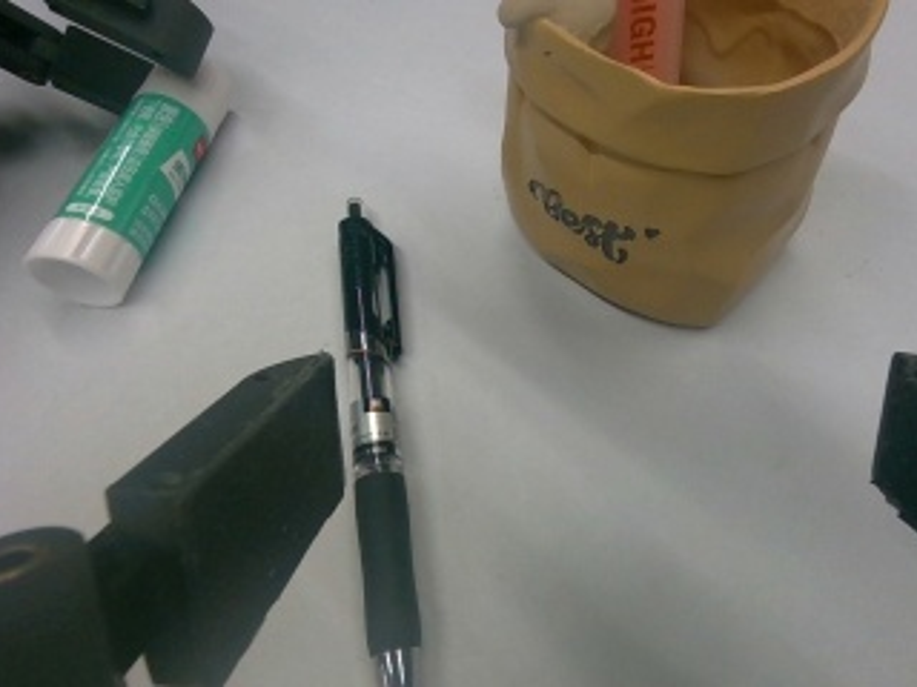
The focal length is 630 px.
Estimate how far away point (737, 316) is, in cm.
17.2
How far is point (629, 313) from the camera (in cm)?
17.5
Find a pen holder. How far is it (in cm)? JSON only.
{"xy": [663, 173], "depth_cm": 12.6}
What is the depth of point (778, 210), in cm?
13.9
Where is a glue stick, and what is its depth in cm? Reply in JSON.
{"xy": [93, 247], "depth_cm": 17.7}
